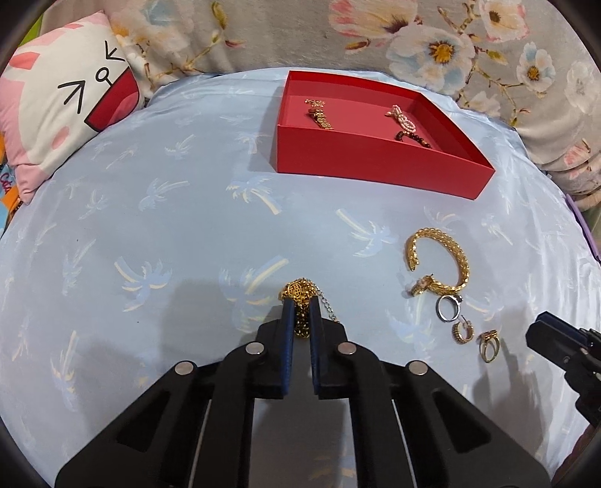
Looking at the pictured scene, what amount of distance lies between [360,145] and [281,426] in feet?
0.674

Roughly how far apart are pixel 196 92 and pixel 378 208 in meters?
0.364

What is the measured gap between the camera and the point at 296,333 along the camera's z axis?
0.118 metres

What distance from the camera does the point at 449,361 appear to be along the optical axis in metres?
0.111

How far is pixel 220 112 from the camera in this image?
29.1 centimetres

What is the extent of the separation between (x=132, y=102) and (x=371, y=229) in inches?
21.51

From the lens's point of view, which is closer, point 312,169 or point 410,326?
point 410,326

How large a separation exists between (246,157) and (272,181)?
0.159 feet

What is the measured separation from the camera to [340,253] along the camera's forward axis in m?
0.157

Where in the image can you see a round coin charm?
(298, 296)

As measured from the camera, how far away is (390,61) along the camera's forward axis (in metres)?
0.365

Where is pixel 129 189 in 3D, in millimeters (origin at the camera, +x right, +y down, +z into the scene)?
(-171, -55, 180)

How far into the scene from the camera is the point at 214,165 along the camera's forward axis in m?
0.206

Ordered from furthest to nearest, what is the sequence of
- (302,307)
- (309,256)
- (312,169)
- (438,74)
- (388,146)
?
(438,74) > (312,169) > (388,146) > (309,256) > (302,307)

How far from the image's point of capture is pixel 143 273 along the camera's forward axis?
13.0 centimetres

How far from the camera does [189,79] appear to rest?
0.371 metres

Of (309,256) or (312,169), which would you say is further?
(312,169)

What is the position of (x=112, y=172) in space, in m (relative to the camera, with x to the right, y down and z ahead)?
(-0.222, -0.084, 0.196)
